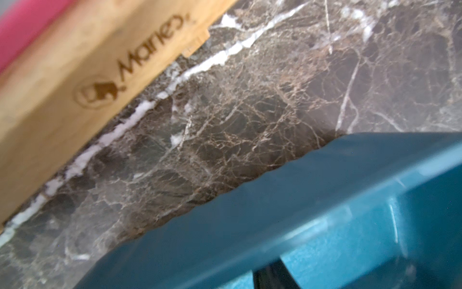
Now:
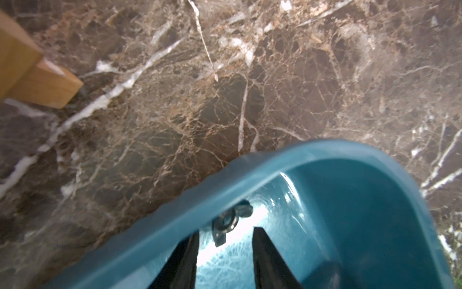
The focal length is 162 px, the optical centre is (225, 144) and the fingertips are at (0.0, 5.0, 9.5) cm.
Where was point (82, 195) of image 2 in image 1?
[187, 148]
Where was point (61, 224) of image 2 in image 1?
[165, 171]
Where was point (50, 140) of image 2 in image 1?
[169, 88]
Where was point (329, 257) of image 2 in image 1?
[407, 254]
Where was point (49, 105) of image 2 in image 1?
[181, 51]
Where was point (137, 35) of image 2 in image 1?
out of view
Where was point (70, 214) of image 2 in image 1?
[175, 163]
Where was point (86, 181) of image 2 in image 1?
[193, 135]
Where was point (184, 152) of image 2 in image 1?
[285, 121]
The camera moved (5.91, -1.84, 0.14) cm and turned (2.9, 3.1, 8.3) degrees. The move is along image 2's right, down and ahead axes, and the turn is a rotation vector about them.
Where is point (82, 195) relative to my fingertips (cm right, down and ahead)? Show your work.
Same point in image 1: (187, 148)
Lens distortion: small
With the camera's turn undone = (187, 148) rotated by (-2.9, -3.1, -8.3) degrees = (179, 163)
Parallax in x = 179 - 82 = 97 px
Pixels from centre = 179 - 225 = -46 px
Depth = (focal length · move right - pixels from centre · move ahead) / parallax = (162 · 5.91 - (-46) · 0.14) / 97 = (957.42 - (-6.44)) / 97 = 963.86 / 97 = 9.9 cm
Right of the camera = (x - centre x) · depth / focal length = (82 - 225) · 9.9 / 162 = -8.7 cm
Down from the camera = (y - centre y) · depth / focal length = (195 - 144) · 9.9 / 162 = 3.1 cm
From the fingertips = (right, down, depth) - fingertips = (-8.7, 3.1, 9.9) - (0.0, 5.0, 9.5) = (-8.7, -1.9, 0.4) cm
Between the fingers? no
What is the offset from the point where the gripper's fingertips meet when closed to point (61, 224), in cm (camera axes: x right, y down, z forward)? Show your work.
Same point in image 1: (165, 171)
Lens distortion: small
With the camera's turn undone = (165, 171) rotated by (-2.9, -3.1, -8.3) degrees = (159, 189)
Parallax in x = 159 - 61 = 98 px
Pixels from centre = 159 - 225 = -66 px
Depth = (focal length · move right - pixels from centre · move ahead) / parallax = (162 · 5.91 - (-66) · 0.14) / 98 = (957.42 - (-9.24)) / 98 = 966.66 / 98 = 9.9 cm
Right of the camera ≈ -10.0 cm
Down from the camera ≈ 4.6 cm
From the fingertips = (right, down, depth) - fingertips = (-10.0, 4.6, 9.9) - (0.0, 5.0, 9.5) = (-10.0, -0.4, 0.4) cm
Between the fingers? no
